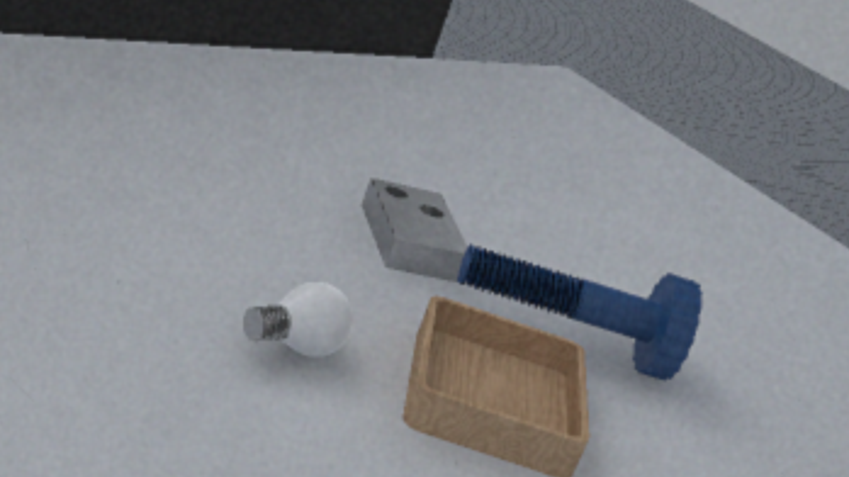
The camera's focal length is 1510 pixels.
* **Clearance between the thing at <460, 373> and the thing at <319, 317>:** 2.9cm
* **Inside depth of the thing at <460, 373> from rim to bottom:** 1.5cm
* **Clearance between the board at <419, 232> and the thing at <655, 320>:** 2.1cm
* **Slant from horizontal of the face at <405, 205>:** 5°
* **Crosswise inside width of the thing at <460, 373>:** 6.5cm
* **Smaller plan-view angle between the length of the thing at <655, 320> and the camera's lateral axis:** 1°
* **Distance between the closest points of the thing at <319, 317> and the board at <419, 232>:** 9.2cm
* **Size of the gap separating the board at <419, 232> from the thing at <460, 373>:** 5.5cm
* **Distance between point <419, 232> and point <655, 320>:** 11.9cm
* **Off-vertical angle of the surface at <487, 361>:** 89°
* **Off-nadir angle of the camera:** 67°
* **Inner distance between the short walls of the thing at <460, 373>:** 8.2cm
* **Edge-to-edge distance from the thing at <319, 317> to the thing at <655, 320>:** 7.9cm
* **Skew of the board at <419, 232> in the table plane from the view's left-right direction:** 77°
